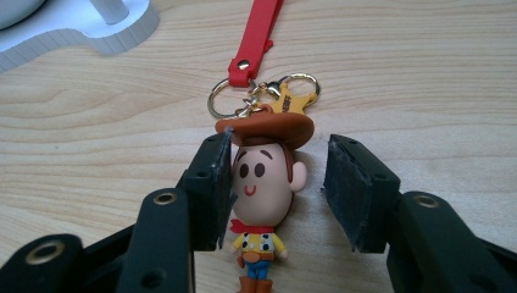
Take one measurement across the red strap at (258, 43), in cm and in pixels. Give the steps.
True span ≈ 1.8 cm
Opposite edges: (242, 37), (268, 47)
Span in the image = √((268 − 242)² + (47 − 37)²) = 28 px
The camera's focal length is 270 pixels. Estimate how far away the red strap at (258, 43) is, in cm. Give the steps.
Depth = focal length × true span / span in the image = 270 × 1.8 / 28 = 17.4 cm
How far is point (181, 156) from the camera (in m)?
0.14
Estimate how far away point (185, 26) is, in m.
0.20
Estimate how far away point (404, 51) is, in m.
0.15
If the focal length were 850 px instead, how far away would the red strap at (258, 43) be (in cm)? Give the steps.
Depth = focal length × true span / span in the image = 850 × 1.8 / 28 = 54.6 cm
